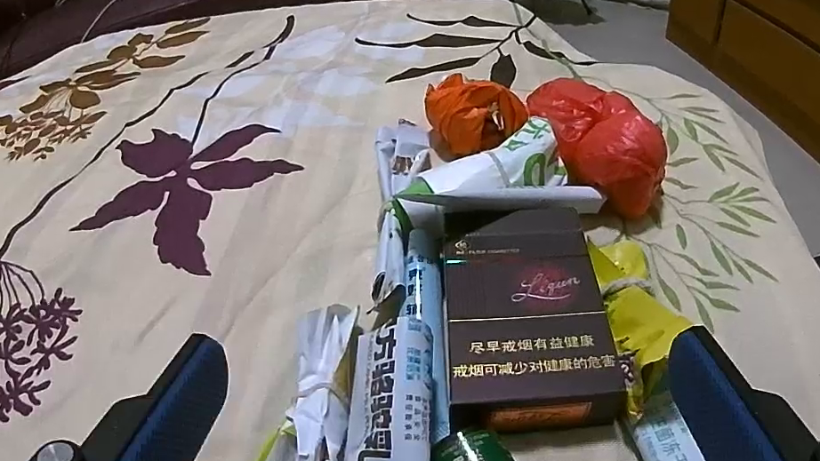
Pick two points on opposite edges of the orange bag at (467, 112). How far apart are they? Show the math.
Real span ~ 5.0 cm
Edge pixels: (428, 124), (520, 98)
Span in pixels = sqrt((520 - 428)**2 + (124 - 98)**2) = 96 px
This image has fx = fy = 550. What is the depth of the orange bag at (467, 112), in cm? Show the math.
Depth = focal length * real span / span in pixels = 550 * 5.0 / 96 = 28.6 cm
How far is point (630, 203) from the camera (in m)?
0.236
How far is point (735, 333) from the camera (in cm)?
18.7
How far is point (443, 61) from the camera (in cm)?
41.0
